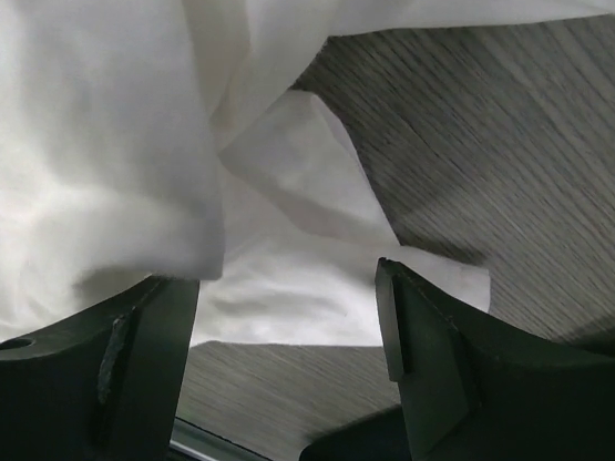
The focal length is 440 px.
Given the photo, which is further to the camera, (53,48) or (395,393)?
(395,393)

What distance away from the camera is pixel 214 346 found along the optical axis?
23.7 centimetres

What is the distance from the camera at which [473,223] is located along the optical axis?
0.535 ft

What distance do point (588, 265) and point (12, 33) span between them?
196 mm

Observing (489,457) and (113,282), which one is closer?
(489,457)

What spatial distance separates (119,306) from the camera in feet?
0.31

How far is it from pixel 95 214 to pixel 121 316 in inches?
1.07

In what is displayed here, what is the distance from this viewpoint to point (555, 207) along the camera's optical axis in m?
0.15

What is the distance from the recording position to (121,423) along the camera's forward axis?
85 mm

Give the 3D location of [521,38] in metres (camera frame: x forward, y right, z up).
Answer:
(0.118, 0.059, 0.053)

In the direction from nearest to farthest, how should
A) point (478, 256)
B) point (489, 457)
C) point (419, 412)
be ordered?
point (489, 457), point (419, 412), point (478, 256)

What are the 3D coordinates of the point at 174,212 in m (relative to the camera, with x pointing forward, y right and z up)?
(0.100, -0.031, 0.004)

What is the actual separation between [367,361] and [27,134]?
19.3cm

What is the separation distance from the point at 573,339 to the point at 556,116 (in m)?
0.12

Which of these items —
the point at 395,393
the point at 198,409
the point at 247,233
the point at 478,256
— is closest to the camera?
the point at 247,233

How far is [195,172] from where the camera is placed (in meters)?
0.09

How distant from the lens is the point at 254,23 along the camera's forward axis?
0.320 feet

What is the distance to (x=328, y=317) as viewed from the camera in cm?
16.5

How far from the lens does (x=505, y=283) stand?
183 mm

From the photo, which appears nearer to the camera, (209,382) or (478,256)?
(478,256)

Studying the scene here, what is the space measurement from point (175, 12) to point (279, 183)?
0.259ft

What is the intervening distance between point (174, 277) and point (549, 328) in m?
0.17

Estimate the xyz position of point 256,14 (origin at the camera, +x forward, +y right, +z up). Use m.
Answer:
(0.096, -0.012, 0.049)
